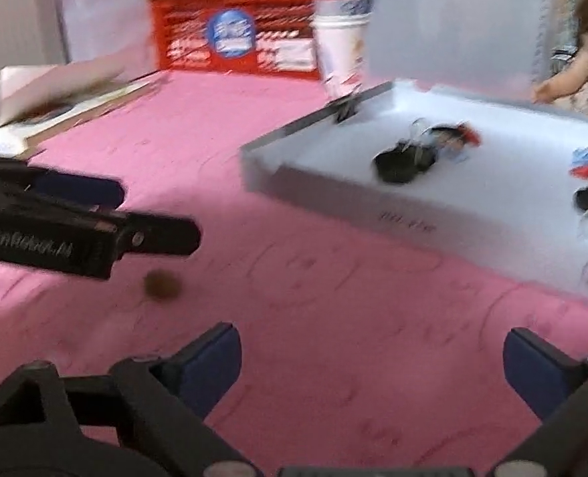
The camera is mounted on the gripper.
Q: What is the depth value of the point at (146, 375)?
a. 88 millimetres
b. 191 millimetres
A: a.
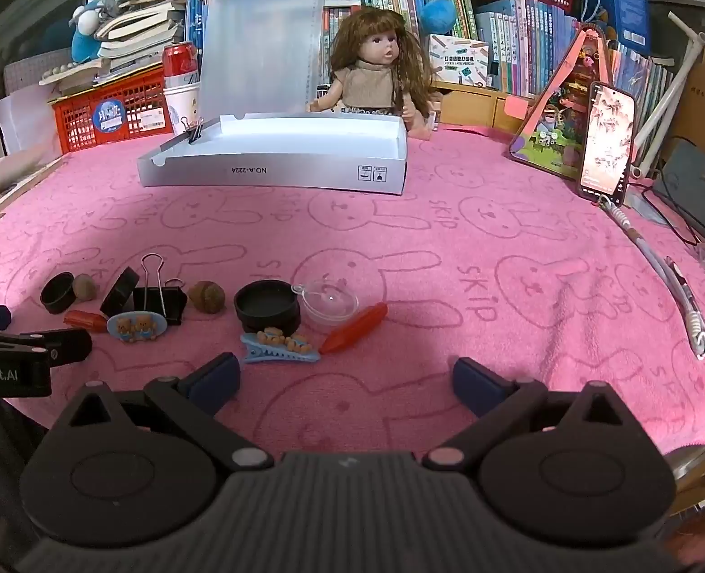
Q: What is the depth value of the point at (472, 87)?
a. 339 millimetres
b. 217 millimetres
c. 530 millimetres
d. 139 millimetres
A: c.
